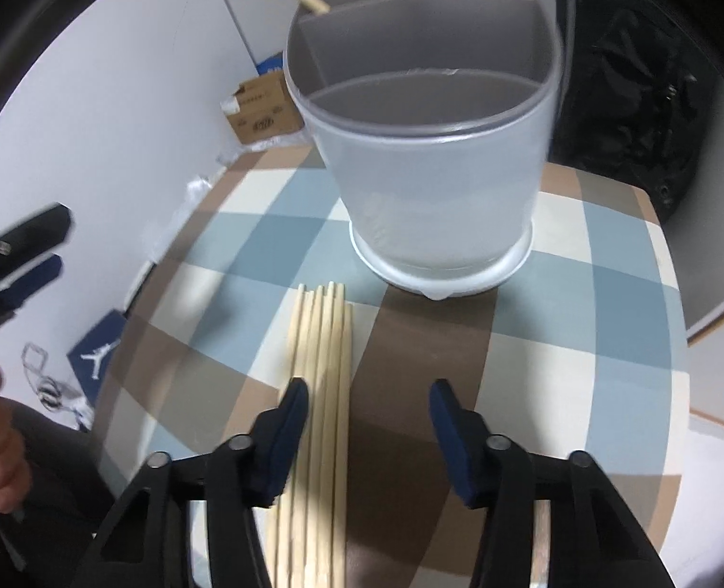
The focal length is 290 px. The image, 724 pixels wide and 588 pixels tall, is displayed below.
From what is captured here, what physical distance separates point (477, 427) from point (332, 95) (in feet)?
0.40

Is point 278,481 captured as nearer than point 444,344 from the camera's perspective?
Yes

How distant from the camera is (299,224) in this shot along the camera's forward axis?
21.7cm

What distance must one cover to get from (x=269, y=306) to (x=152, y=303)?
0.443ft

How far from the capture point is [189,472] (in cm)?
6.2

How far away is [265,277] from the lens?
197mm

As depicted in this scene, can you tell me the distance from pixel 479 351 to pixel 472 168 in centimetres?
9.2

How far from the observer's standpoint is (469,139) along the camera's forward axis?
0.07 meters

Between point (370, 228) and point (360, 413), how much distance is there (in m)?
0.09

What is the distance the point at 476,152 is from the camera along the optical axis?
0.252 ft

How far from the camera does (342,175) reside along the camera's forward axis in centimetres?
10.8

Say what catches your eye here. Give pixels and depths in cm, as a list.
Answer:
- checked cloth (576, 359): 12.0 cm
- holder (429, 169): 8.5 cm

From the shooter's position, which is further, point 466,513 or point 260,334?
point 260,334

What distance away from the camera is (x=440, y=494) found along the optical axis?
0.11m

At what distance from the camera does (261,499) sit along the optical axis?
0.192 ft

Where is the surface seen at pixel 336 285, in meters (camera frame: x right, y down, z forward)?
(-0.016, -0.005, 0.179)

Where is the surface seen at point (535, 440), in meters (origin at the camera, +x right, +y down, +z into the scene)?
(0.082, 0.068, 0.108)

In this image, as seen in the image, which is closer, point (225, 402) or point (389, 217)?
point (389, 217)
